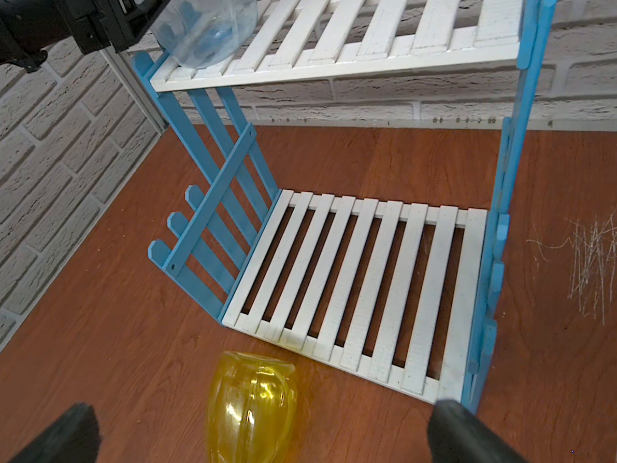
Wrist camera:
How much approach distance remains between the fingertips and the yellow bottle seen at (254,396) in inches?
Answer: About 6.4 in along the axis.
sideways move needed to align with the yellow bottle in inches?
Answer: 0.5 in to the left or so.
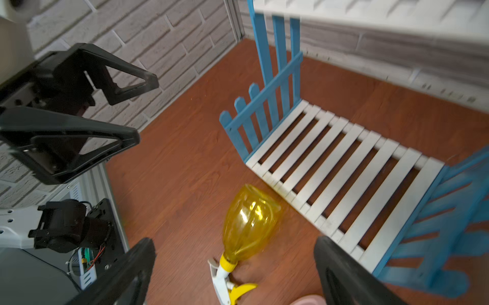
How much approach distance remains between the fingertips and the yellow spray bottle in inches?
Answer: About 6.0 in along the axis.
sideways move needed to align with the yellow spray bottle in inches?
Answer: 1.1 in to the right or so.
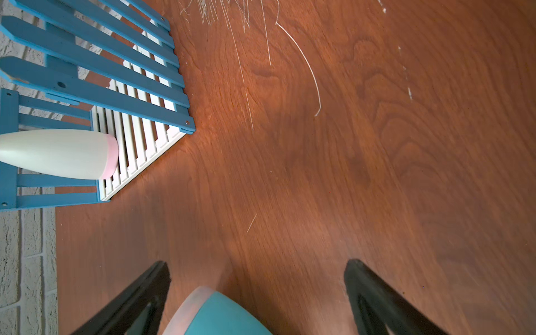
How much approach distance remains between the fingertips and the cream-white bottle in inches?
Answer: About 8.6 in along the axis.
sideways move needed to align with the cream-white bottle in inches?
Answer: 12.7 in to the left or so.
